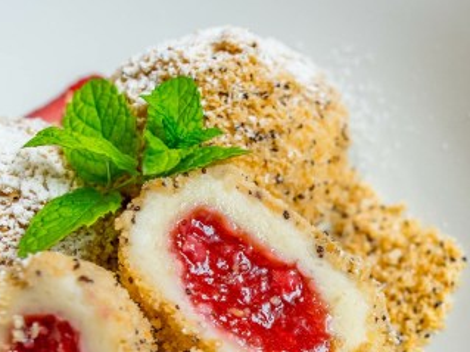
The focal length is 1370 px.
The overall length of the mint sprig works out to 4.8 cm.
The camera sees the mint sprig at a depth of 28.1 cm.
